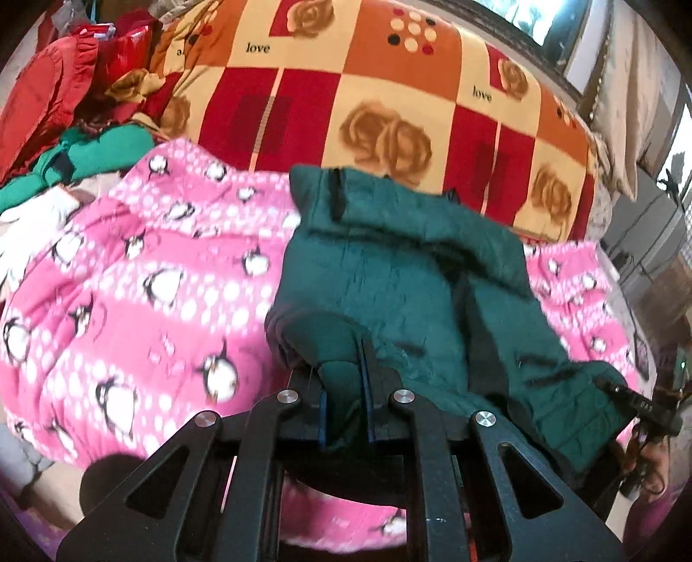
Does the spot at <385, 127> fall at a range of less than 70 centimeters from the camera? Write 1 for yes and 0 for no. Answer: 1
Tell me the distance from the viewpoint to the spot at <190, 151>. Answer: approximately 39.1 centimeters
Distance of the spot at <241, 378> relative to the spot at <516, 200>? Answer: approximately 69.4 centimeters
depth from camera for the spot at <351, 135> Answer: approximately 47.5 centimeters
